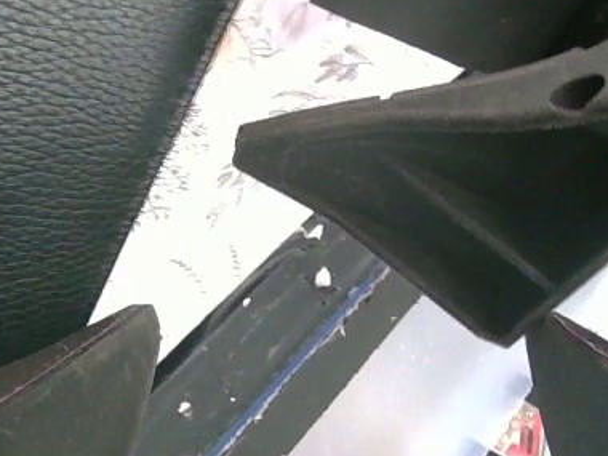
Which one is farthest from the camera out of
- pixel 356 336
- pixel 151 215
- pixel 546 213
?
pixel 356 336

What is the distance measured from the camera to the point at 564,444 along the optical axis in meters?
0.119

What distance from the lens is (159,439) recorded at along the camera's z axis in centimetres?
26.8

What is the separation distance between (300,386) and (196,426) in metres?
0.068

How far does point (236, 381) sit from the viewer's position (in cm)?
29.2

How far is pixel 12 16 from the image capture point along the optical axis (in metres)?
0.129

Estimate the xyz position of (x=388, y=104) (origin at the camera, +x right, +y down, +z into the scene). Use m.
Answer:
(0.018, -0.025, 0.130)

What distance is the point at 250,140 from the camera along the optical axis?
144mm

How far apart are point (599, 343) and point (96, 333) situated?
0.310 ft

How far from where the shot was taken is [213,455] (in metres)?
0.298

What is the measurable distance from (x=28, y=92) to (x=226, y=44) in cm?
9.3

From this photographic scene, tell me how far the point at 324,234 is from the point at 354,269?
40 millimetres

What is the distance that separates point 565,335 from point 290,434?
0.817 ft

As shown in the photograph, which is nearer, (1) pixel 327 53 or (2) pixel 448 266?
(2) pixel 448 266

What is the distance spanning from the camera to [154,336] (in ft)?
0.500

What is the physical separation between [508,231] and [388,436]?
35.3 cm

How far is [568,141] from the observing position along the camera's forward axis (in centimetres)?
11.5

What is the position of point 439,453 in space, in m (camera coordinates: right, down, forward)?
(0.124, 0.207, 0.561)

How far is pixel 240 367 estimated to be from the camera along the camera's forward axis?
0.953 ft

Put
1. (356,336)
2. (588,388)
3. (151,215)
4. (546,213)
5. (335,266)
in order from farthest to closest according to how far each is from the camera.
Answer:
(356,336), (335,266), (151,215), (546,213), (588,388)

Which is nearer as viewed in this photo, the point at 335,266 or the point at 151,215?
the point at 151,215

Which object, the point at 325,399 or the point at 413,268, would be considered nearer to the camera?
the point at 413,268

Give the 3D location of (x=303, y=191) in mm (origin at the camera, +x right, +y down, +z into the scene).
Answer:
(0, -9, 149)
